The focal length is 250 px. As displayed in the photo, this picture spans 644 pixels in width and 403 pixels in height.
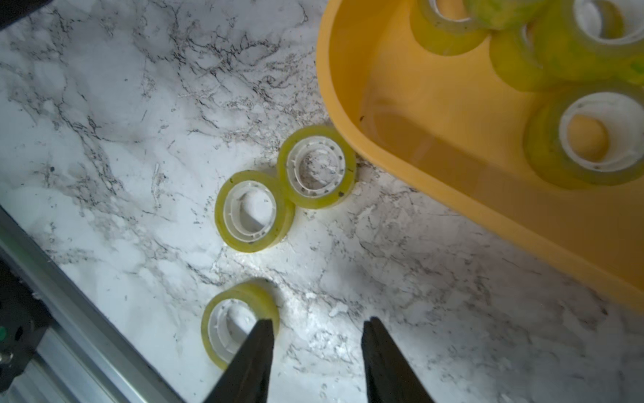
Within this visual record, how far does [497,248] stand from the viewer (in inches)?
5.64

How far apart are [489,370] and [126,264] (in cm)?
25.3

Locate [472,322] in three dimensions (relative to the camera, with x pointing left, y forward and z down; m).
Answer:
(-0.086, 0.143, 0.064)

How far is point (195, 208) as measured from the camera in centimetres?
18.1

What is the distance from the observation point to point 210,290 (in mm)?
174

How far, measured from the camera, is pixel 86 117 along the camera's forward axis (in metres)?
0.206

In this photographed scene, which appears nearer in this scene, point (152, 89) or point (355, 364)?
point (355, 364)

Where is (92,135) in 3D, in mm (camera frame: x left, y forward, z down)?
(194, 204, -52)

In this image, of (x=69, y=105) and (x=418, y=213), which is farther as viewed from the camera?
(x=69, y=105)

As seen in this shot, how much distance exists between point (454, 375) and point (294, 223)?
4.93 inches

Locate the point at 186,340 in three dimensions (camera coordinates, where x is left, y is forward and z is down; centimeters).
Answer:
(9.6, 17.4, 9.2)

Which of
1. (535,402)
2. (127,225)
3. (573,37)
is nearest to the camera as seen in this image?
(573,37)

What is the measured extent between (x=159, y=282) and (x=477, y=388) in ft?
0.709

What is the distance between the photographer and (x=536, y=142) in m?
0.131

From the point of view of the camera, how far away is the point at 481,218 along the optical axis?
0.086 metres

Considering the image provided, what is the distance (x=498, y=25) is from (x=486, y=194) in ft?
0.273

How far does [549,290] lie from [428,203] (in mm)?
76

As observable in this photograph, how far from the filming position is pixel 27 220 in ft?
0.688

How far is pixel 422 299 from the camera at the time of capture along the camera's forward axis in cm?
14.9

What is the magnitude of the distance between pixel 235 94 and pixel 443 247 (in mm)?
173

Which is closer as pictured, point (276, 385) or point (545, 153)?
point (545, 153)

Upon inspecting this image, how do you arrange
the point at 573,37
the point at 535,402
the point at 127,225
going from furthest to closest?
the point at 127,225
the point at 535,402
the point at 573,37

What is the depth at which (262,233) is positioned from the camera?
15.5 cm
